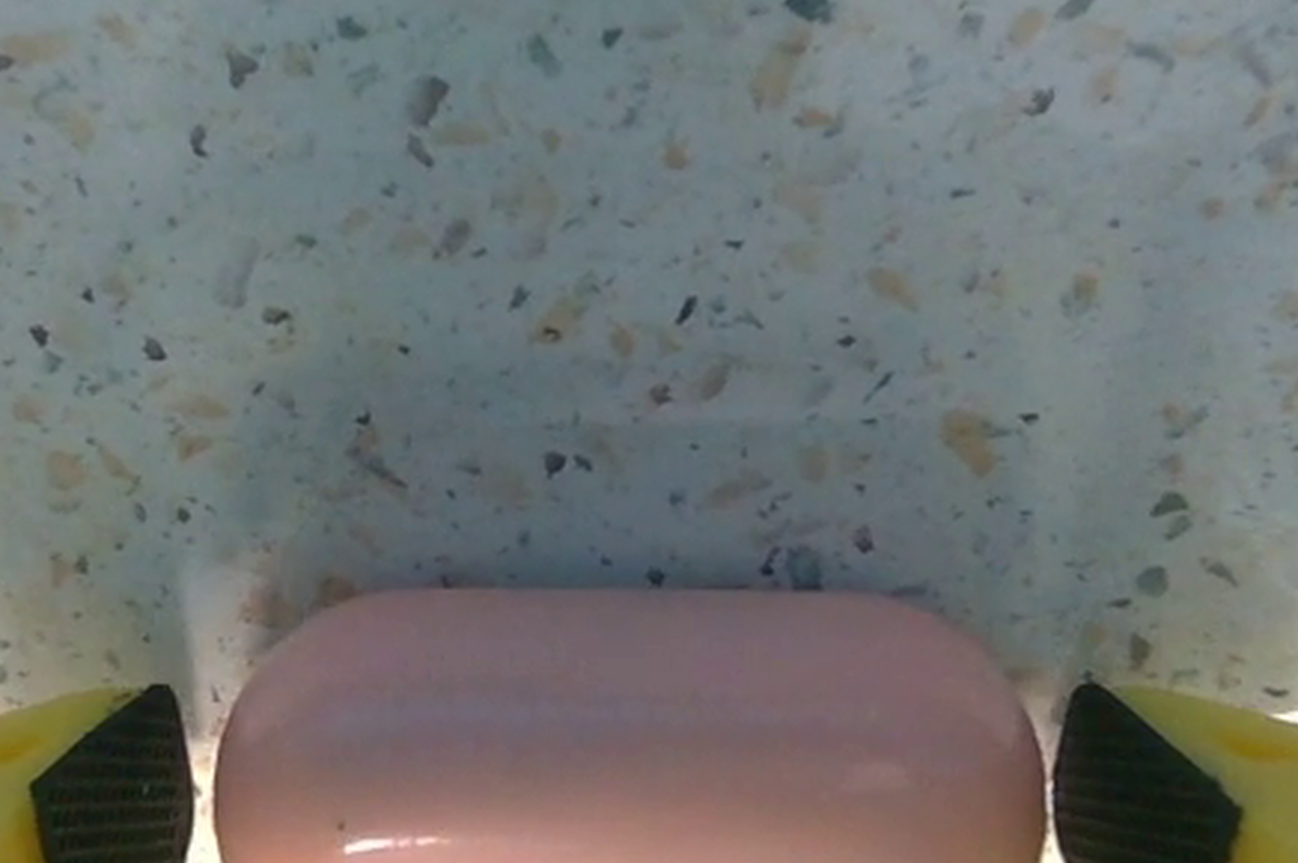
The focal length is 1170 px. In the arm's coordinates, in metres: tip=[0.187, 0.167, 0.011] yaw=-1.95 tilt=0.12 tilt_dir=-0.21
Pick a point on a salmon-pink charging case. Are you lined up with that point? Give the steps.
Salmon-pink charging case: at (501, 801)
Where the gripper would land: (619, 748)
Gap right in the image ≈ -0.008 m
Gap up in the image ≈ 0.009 m (as if seen from straight overhead; perspective puts the point's pixel below the landing spot)
Image right, in the arm's axes = (cos(yaw), sin(yaw)) = (cos(-1.95), sin(-1.95)) = (-0.370, -0.929)
Image up, in the arm's axes = (-sin(yaw), cos(yaw)) = (0.929, -0.370)
Move = gap right × image right + gap up × image up = -0.008 × (-0.370, -0.929) + 0.009 × (0.929, -0.370) = (0.011, 0.004) m
New position = tip + move = (0.187, 0.167) + (0.011, 0.004) = (0.198, 0.171) m
Distance to move = √(0.011² + 0.004²) = 0.012 m
Lined up (within 0.02 m)? 0.012 < 0.02, so yes
